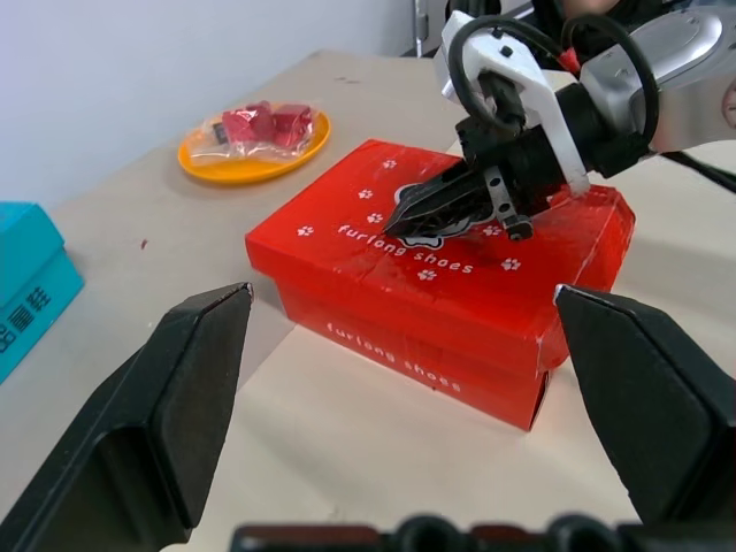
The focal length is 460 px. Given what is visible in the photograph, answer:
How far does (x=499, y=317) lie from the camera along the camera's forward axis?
0.778 feet

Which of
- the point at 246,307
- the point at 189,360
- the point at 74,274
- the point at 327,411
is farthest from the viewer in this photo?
the point at 74,274

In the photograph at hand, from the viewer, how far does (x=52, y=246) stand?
1.280ft

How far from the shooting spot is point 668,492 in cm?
6.7

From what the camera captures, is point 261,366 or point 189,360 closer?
point 189,360

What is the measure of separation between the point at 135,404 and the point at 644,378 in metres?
0.08

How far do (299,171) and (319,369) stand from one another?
292 mm

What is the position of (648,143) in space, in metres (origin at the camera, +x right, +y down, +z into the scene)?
(0.140, -0.068, 0.223)

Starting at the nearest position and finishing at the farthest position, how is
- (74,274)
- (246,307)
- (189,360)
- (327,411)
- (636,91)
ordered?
(189,360), (246,307), (636,91), (327,411), (74,274)

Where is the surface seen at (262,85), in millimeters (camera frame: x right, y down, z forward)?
(-180, -332, 776)

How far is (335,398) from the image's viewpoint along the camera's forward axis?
12.11 inches

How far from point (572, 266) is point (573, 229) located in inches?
1.36

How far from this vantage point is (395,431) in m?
0.28

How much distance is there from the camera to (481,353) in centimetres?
24.9

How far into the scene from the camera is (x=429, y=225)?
0.937 ft

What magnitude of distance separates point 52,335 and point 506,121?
399mm

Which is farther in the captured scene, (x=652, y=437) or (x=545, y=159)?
(x=545, y=159)

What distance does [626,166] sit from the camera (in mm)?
233

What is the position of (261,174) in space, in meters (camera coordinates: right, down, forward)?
(-0.123, -0.121, 0.528)

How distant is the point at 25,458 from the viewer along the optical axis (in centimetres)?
30.1

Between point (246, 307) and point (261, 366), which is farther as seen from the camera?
point (261, 366)

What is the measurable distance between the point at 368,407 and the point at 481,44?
22.0 cm

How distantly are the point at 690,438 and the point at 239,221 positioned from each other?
46.0 centimetres
